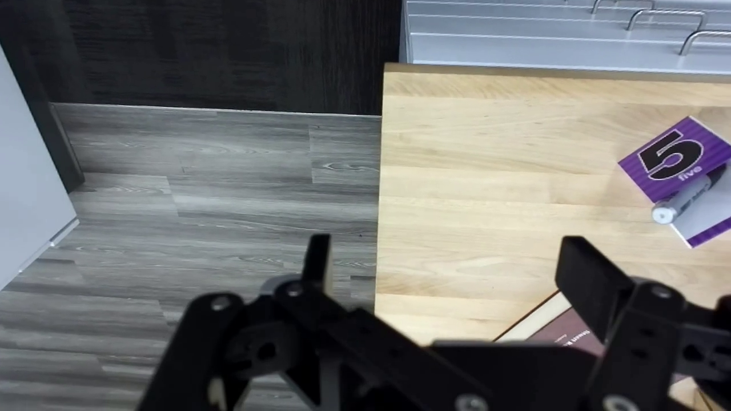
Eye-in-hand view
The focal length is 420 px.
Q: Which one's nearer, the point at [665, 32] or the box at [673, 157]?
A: the box at [673, 157]
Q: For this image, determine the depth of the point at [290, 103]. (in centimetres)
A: about 134.7 cm
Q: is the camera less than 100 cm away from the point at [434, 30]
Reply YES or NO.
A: YES
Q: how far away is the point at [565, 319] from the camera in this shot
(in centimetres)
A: about 55.6 cm
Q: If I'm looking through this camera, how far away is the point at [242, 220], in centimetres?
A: about 163.5 cm
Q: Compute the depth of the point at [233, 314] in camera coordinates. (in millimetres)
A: about 103 mm
